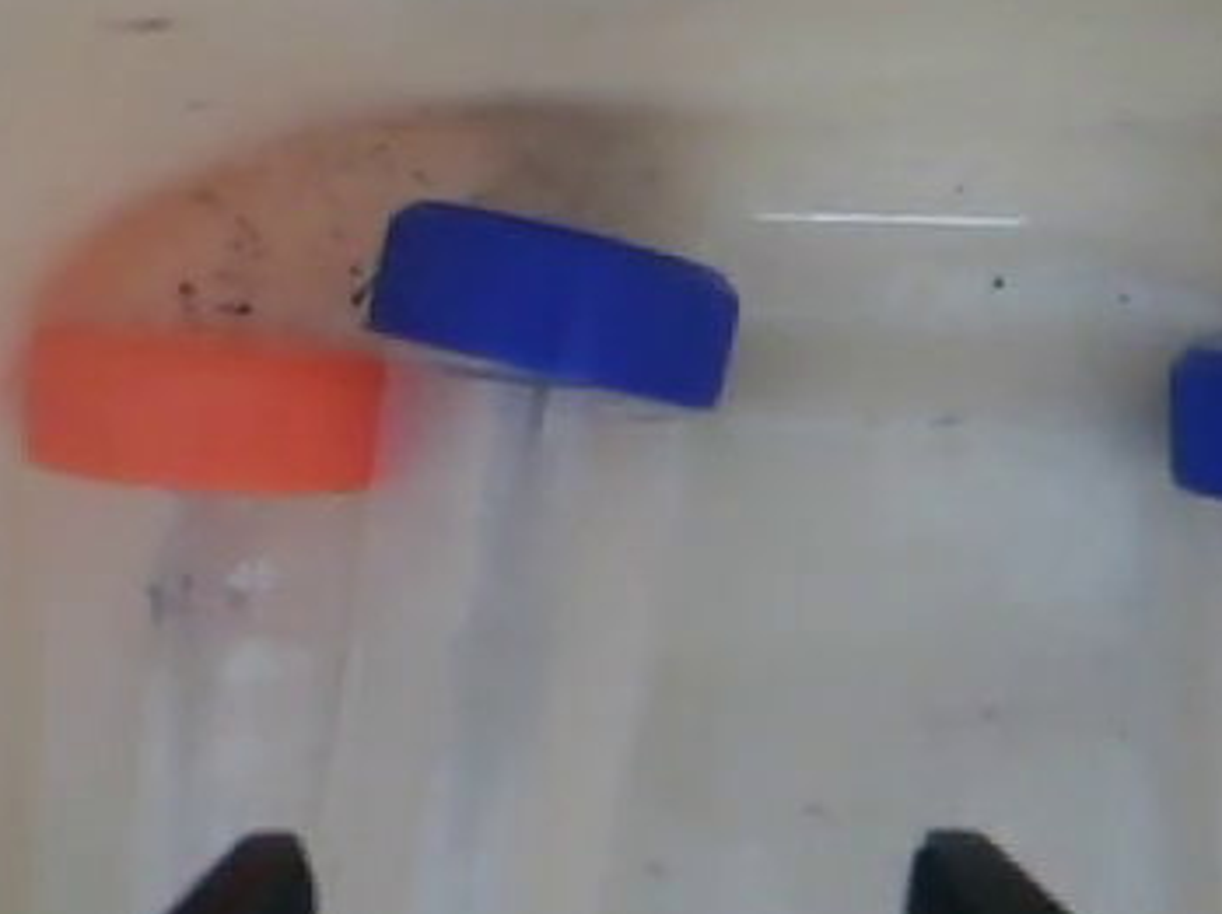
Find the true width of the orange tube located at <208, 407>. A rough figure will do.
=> 15 mm.
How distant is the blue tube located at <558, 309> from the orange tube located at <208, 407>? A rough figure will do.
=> 34 mm.
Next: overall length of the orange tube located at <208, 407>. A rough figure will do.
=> 35 mm.
